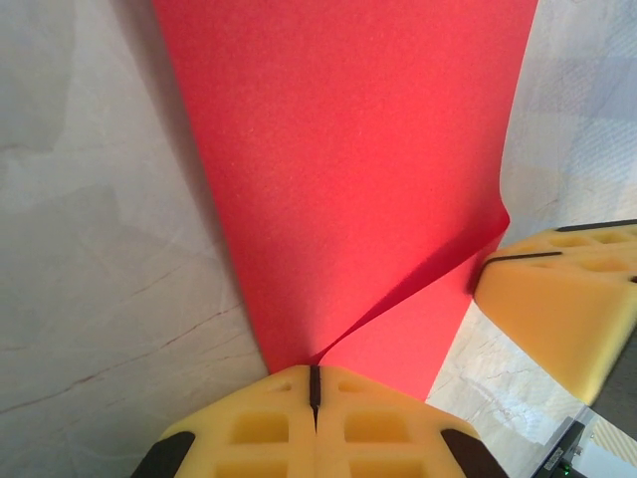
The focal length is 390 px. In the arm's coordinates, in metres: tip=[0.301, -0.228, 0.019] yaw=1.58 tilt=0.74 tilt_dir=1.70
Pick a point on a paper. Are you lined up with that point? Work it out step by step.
Paper: at (348, 149)
Where the gripper would land if it went straight down: (308, 382)
Error right in the picture ≈ 0.010 m
Error up in the picture ≈ 0.055 m
Picture right, in the arm's axes = (cos(yaw), sin(yaw)) = (cos(1.58), sin(1.58)) = (-0.009, 1.000)
Picture up, in the arm's axes = (-sin(yaw), cos(yaw)) = (-1.000, -0.009)
Move = error right × picture right + error up × picture up = 0.010 × (-0.009, 1.000) + 0.055 × (-1.000, -0.009) = (-0.055, 0.010) m
Goal = tip + move = (0.301, -0.228) + (-0.055, 0.010) = (0.246, -0.218) m
Length of the move = √((-0.055)² + 0.010²) = 0.056 m
Lined up (within 0.02 m)? 0.056 ≥ 0.02, so no
